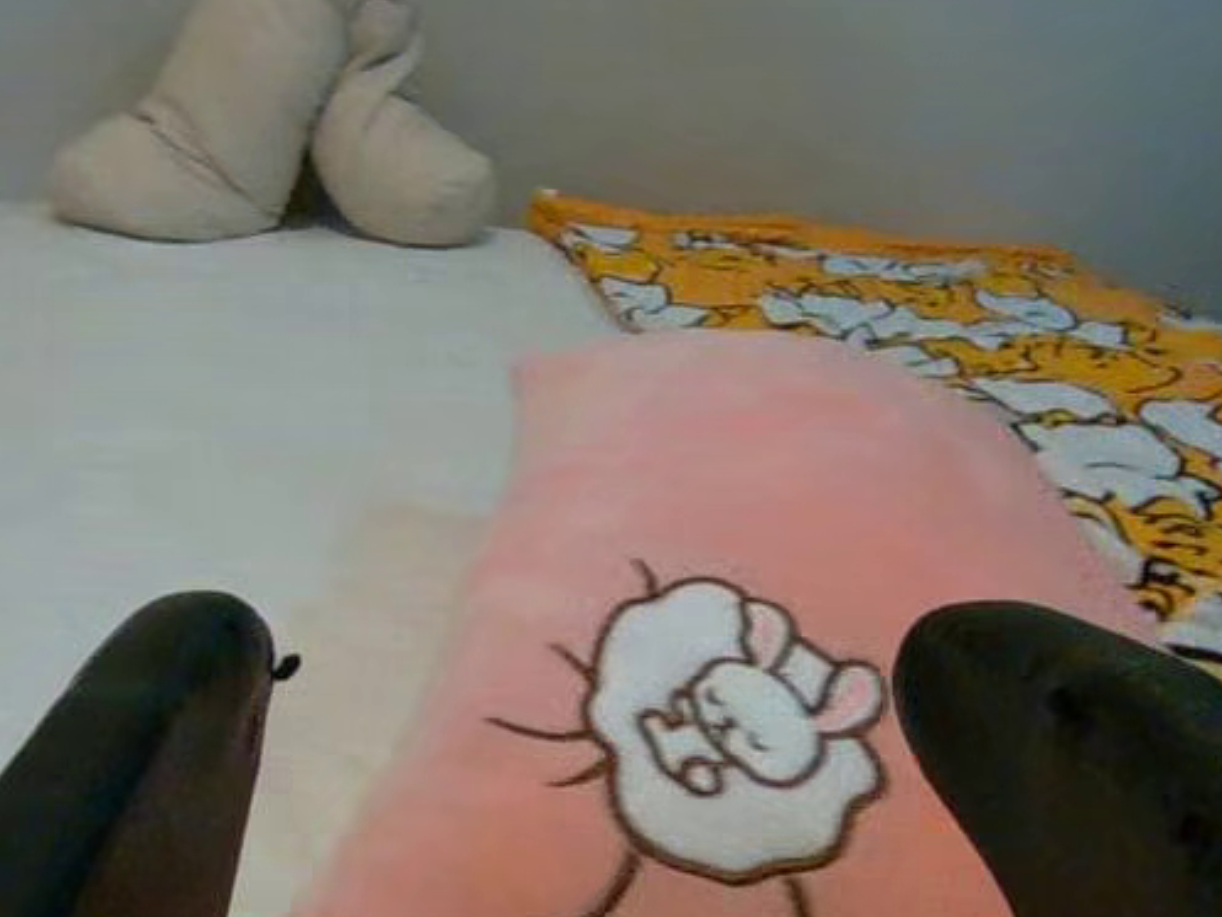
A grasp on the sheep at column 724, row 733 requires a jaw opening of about 7 cm.
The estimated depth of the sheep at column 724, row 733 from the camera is 23 cm.
